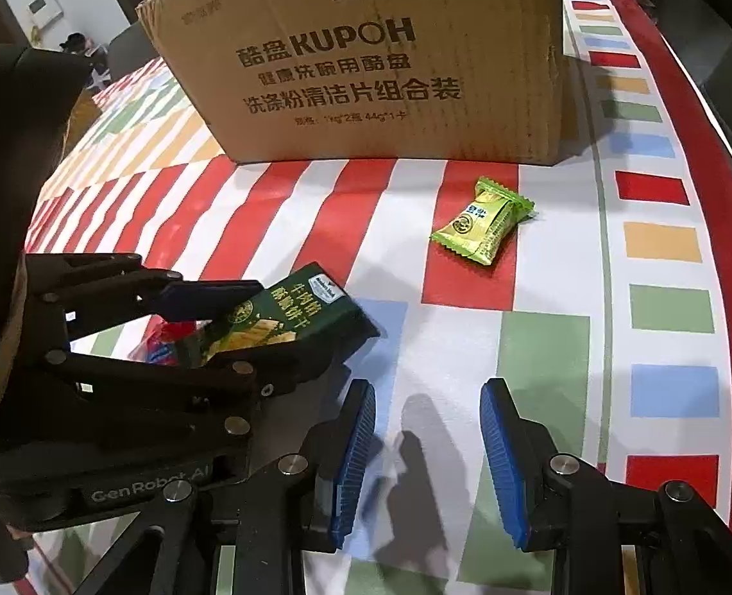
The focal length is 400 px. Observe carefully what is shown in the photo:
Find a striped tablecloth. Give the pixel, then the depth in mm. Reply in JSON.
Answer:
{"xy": [319, 201], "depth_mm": 231}

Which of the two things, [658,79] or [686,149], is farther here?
[658,79]

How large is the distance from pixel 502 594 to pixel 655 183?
20.8 centimetres

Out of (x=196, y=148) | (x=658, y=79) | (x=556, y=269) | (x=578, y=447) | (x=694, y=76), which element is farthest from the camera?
(x=694, y=76)

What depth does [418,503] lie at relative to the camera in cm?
13.4

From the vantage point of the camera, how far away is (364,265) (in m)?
0.196

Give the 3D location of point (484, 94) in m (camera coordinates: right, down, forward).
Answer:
(0.053, -0.096, 0.162)

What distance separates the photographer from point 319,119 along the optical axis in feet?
0.704

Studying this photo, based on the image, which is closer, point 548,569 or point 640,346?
point 548,569

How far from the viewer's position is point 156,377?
0.102 metres

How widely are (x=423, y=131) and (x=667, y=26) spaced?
2525 mm

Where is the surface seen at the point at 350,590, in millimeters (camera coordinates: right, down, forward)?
(-11, 113, 123)

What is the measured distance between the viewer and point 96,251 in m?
0.311

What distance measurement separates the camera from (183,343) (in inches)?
6.73

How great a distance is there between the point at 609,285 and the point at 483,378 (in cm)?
7.0

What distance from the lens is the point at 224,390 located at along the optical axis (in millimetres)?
111

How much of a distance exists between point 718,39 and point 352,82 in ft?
8.807

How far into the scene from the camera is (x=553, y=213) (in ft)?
0.573

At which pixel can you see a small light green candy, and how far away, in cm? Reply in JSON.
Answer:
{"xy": [483, 227], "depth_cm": 17.0}
